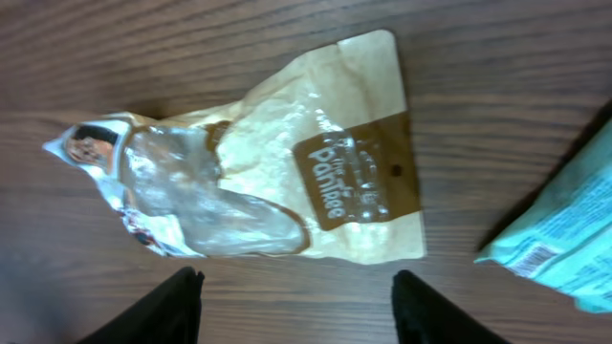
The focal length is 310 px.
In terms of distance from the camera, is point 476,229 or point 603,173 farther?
point 476,229

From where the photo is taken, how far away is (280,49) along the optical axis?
0.18 metres

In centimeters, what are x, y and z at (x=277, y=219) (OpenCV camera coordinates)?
(-1.6, 3.1, 19.8)

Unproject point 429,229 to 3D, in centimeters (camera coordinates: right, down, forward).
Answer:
(8.5, 4.0, 20.8)

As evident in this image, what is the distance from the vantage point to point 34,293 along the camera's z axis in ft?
1.29

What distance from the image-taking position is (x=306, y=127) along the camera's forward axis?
167mm

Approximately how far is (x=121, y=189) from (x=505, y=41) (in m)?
0.25

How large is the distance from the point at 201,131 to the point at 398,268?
0.17 meters

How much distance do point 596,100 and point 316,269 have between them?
202mm

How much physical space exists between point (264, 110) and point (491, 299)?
0.21 metres

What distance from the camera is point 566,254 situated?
0.17 metres

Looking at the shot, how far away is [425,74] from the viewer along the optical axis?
16.7cm

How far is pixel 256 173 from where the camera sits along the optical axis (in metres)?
0.18

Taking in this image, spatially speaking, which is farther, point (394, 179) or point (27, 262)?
point (27, 262)

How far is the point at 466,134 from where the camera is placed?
0.575 feet

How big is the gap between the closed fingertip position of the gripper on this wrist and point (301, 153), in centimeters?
9.0

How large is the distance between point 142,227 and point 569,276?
283 mm

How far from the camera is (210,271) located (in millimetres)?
285

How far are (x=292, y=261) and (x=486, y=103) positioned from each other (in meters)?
0.18

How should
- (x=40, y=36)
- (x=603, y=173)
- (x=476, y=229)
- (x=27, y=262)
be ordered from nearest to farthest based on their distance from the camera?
(x=603, y=173)
(x=476, y=229)
(x=40, y=36)
(x=27, y=262)

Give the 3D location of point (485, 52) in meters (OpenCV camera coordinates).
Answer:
(0.092, -0.060, 0.155)

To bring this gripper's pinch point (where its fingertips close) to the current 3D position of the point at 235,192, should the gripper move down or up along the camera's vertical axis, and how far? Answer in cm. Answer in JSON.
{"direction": "up", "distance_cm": 2.2}

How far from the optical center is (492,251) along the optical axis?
0.19 meters

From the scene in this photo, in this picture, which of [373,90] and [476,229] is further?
[476,229]

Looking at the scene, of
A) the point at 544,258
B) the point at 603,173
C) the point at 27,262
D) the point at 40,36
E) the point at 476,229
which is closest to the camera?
the point at 603,173

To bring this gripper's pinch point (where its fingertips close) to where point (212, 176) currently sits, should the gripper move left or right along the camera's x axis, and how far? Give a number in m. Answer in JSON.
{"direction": "left", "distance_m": 0.055}

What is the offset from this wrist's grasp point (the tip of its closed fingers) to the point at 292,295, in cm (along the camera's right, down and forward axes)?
(-0.9, 7.5, 17.7)
